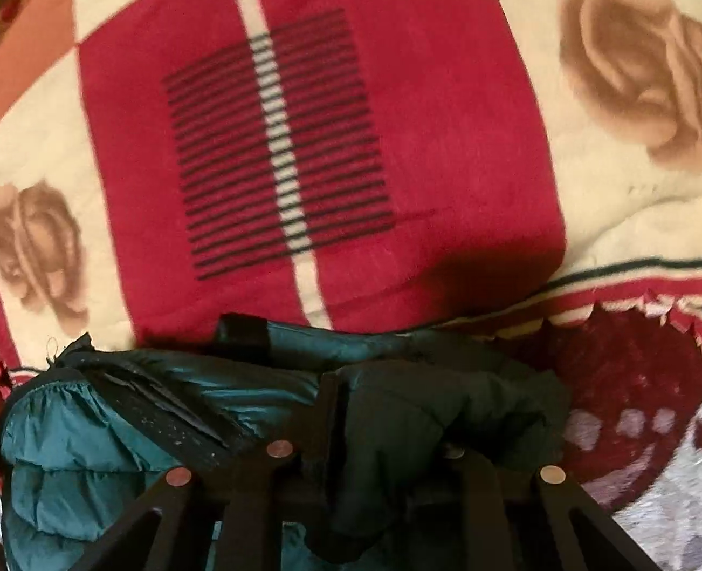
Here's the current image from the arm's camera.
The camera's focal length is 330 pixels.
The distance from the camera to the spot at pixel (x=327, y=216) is 16.6 centimeters.
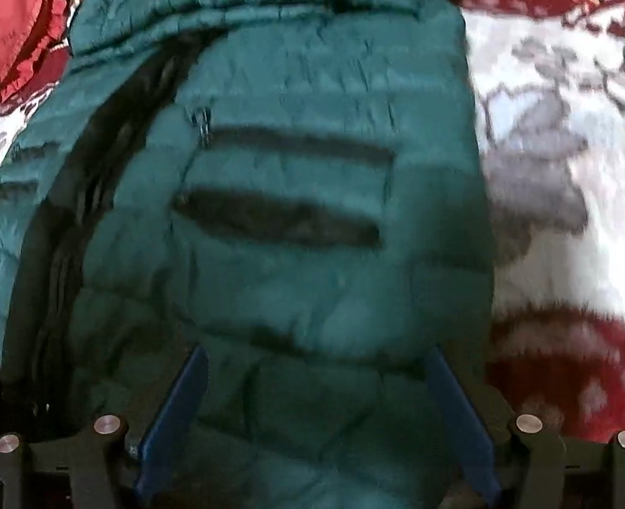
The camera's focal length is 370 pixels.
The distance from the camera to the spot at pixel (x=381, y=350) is 13.7 centimeters.
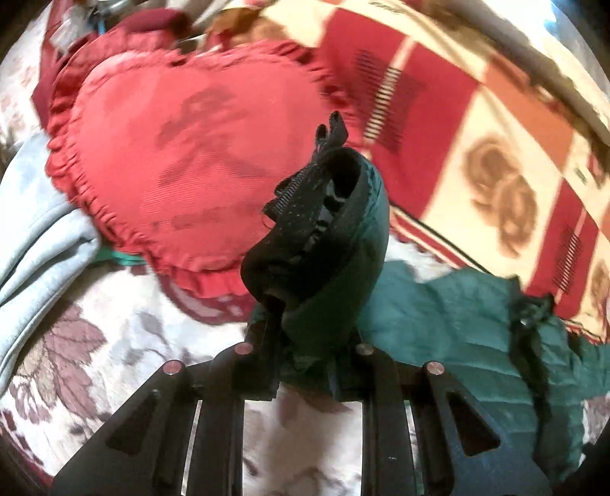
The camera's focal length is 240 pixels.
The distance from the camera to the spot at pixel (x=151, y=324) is 21.8 centimeters.
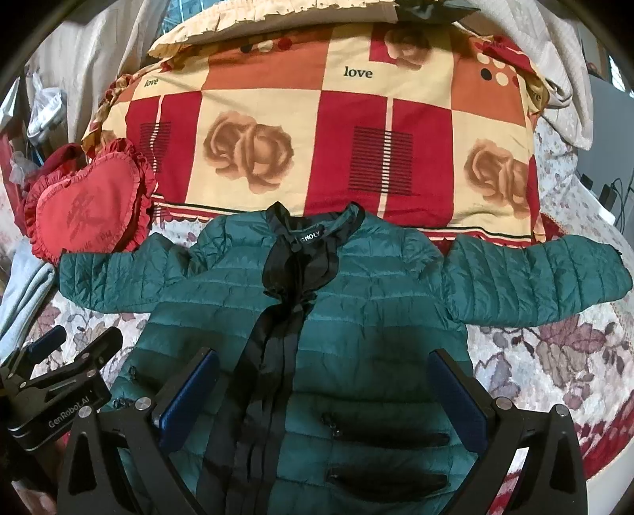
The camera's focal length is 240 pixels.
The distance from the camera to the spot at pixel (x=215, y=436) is 18.0 centimeters.
